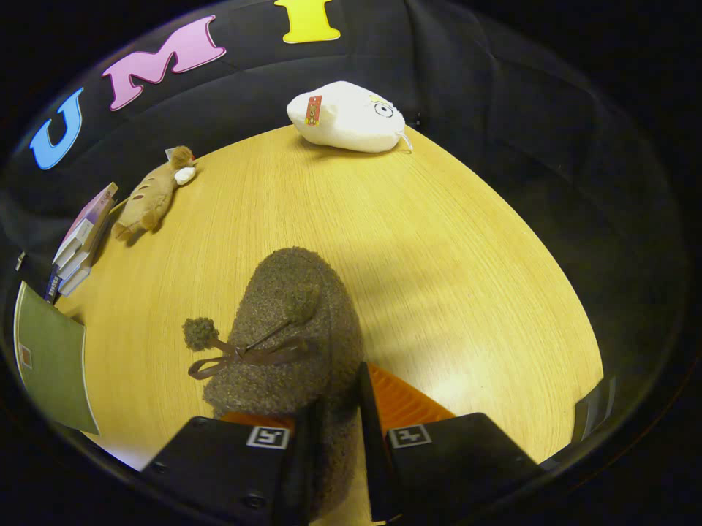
Operator: Measure how much further back the tan plush animal seen at (151, 194) is relative to pixel (410, 407). Answer in centimetres.
Robot: 20.9
Operator: Let me know the depth of the wooden table seen at (450, 278). Answer in centimetres.
Robot: 19.5
Operator: Find the depth of the white plush toy seen at (348, 116). Answer in centimetres.
Robot: 25.2
Operator: How far is it from the white plush toy seen at (348, 116) over to the wooden table seen at (450, 278)? Answer in centimetres.
Robot: 25.2
